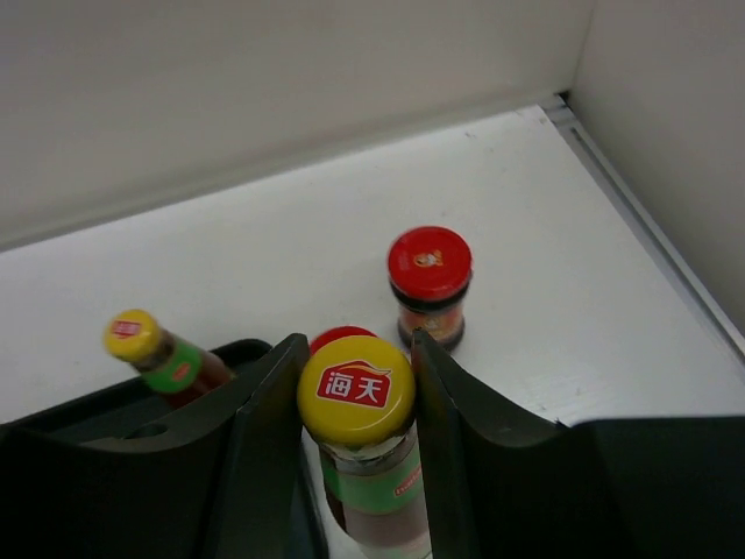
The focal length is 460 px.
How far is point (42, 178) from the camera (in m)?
0.57
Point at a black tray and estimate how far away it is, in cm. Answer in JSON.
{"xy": [112, 412], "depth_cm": 46.2}
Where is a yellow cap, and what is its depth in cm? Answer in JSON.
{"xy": [355, 389], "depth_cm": 11.8}
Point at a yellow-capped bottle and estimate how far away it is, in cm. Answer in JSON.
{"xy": [182, 372], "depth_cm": 32.1}
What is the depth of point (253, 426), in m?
0.08
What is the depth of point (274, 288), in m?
0.52
